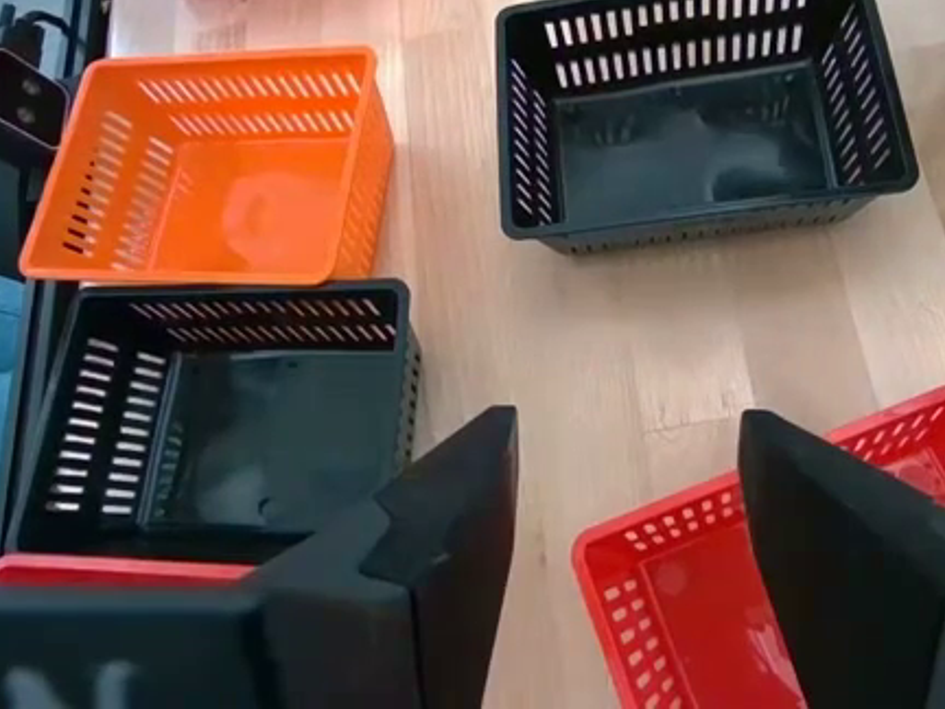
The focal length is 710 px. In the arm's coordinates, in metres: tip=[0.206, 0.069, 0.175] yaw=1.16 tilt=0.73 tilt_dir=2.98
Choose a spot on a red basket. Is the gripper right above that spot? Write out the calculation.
Red basket: at (663, 563)
Spot straight below the gripper: (685, 508)
Offset right in the image ~ -0.012 m
Offset up in the image ~ -0.017 m
Image right, in the arm's axes = (cos(yaw), sin(yaw)) = (cos(1.16), sin(1.16)) = (0.399, 0.917)
Image up, in the arm's axes = (-sin(yaw), cos(yaw)) = (-0.917, 0.399)
Move = offset right * image right + offset up * image up = -0.012 * (0.399, 0.917) + (-0.017) * (-0.917, 0.399) = (0.011, -0.018) m
New position = tip + move = (0.206, 0.069) + (0.011, -0.018) = (0.217, 0.051) m
Distance to move = sqrt(0.011**2 + (-0.018)**2) = 0.021 m
Lined up (within 0.02 m)? 0.021 >= 0.02, so no
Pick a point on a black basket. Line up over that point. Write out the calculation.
Black basket: at (226, 425)
Spot straight below the gripper: (685, 508)
Offset right in the image ~ -0.221 m
Offset up in the image ~ 0.044 m
Image right, in the arm's axes = (cos(yaw), sin(yaw)) = (cos(1.16), sin(1.16)) = (0.399, 0.917)
Image up, in the arm's axes = (-sin(yaw), cos(yaw)) = (-0.917, 0.399)
Move = offset right * image right + offset up * image up = -0.221 * (0.399, 0.917) + 0.044 * (-0.917, 0.399) = (-0.129, -0.185) m
New position = tip + move = (0.206, 0.069) + (-0.129, -0.185) = (0.077, -0.116) m
Distance to move = sqrt((-0.129)**2 + (-0.185)**2) = 0.226 m
Lined up before moving (within 0.02 m)? 0.226 >= 0.02, so no
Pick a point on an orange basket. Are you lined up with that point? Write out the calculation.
Orange basket: at (215, 187)
Spot straight below the gripper: (685, 508)
Offset right in the image ~ -0.248 m
Offset up in the image ~ 0.176 m
Image right, in the arm's axes = (cos(yaw), sin(yaw)) = (cos(1.16), sin(1.16)) = (0.399, 0.917)
Image up, in the arm's axes = (-sin(yaw), cos(yaw)) = (-0.917, 0.399)
Move = offset right * image right + offset up * image up = -0.248 * (0.399, 0.917) + 0.176 * (-0.917, 0.399) = (-0.260, -0.157) m
New position = tip + move = (0.206, 0.069) + (-0.260, -0.157) = (-0.054, -0.088) m
Distance to move = sqrt((-0.260)**2 + (-0.157)**2) = 0.304 m
Lined up (within 0.02 m)? 0.304 >= 0.02, so no
